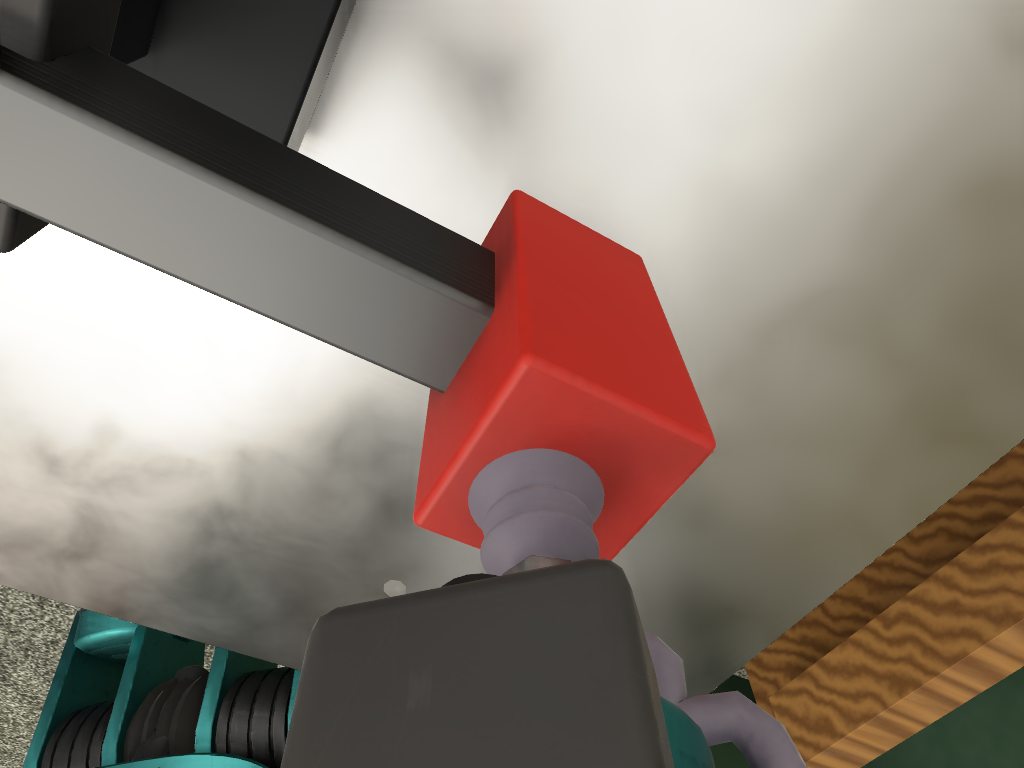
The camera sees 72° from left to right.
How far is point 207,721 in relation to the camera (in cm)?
60.5

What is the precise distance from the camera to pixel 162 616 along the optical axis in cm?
45.6

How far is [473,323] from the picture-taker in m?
0.142

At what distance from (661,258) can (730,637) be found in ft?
0.962

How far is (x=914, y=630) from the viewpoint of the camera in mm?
1150

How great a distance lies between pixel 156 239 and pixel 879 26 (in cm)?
26.9

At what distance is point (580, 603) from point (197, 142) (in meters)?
0.113

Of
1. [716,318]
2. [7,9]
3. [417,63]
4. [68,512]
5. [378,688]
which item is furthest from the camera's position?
[68,512]

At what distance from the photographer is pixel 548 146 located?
0.289 m

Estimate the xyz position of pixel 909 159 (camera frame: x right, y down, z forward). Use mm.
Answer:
(167, -95, 295)

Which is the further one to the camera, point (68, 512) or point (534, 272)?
point (68, 512)

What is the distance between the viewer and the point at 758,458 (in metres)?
0.389

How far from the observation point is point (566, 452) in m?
0.122

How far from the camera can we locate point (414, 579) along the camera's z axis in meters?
0.440

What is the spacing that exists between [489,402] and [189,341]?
27.0 cm

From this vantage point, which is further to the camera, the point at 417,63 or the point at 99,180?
the point at 417,63

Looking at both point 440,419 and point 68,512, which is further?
point 68,512

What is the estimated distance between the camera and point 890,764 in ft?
5.716

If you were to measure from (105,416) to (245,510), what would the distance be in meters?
0.090

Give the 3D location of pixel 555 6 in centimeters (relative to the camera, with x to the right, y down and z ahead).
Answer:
(1.6, -14.0, 26.0)

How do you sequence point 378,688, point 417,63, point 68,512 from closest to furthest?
point 378,688 → point 417,63 → point 68,512

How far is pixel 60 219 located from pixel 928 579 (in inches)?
52.79

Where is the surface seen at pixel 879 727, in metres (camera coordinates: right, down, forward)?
(0.612, 0.572, 1.168)
